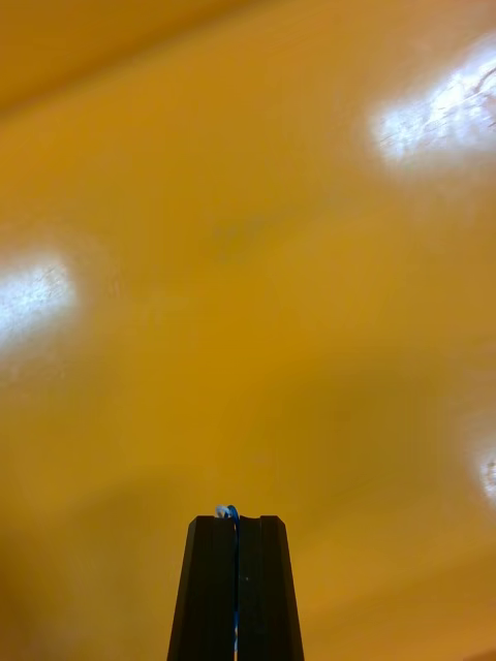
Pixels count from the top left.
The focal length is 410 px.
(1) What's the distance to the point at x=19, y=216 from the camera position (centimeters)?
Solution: About 13.7 centimeters.
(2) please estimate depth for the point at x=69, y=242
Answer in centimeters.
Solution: 13.9 centimeters.
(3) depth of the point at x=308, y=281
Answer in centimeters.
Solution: I'd say 14.3 centimeters.
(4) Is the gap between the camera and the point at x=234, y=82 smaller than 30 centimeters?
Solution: Yep.
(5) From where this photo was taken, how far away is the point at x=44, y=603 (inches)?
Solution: It's about 6.5 inches away.
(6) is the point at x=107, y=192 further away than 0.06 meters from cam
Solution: Yep.
